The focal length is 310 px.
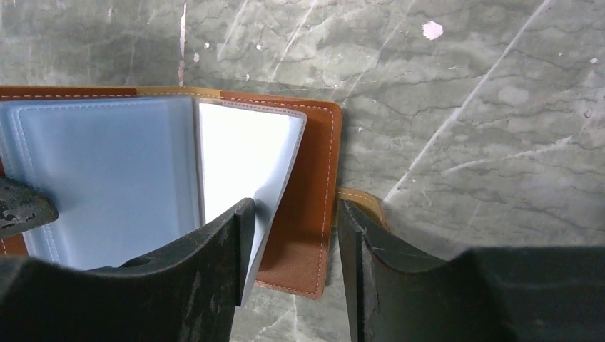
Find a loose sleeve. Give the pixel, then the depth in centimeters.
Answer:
[242,157], 14.5 centimeters

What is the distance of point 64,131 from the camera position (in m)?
0.119

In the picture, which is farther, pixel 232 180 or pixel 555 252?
pixel 232 180

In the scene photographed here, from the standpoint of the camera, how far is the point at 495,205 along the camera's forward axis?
13.1cm

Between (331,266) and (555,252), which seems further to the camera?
(331,266)

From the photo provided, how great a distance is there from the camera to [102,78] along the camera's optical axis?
18.2cm

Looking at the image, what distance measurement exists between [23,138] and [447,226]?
175 millimetres

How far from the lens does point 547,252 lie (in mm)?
34

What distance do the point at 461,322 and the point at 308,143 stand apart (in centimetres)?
11.2

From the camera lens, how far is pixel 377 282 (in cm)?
6.8

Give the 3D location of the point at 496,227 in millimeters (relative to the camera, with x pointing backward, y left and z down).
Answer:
(-133, -82, 25)

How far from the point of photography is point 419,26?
0.122m

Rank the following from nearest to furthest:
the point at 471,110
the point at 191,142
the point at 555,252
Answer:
the point at 555,252
the point at 471,110
the point at 191,142

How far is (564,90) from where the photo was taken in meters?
0.112

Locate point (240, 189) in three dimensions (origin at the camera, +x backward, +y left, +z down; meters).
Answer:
(-0.152, 0.033, 0.010)

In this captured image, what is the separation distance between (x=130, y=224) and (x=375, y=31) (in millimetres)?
140

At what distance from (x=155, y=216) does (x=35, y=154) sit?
0.053 metres

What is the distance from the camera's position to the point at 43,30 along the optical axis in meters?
0.186
